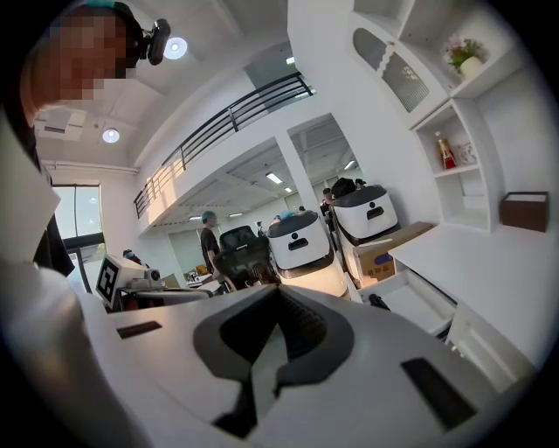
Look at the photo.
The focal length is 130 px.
closer one (the umbrella at (377,302), point (273,105)): The umbrella at (377,302).
closer one (point (393,290), point (279,130)): Point (393,290).
closer one (point (182,144), point (175,278)): Point (182,144).
closer one (point (170,257), point (174,173)): Point (174,173).
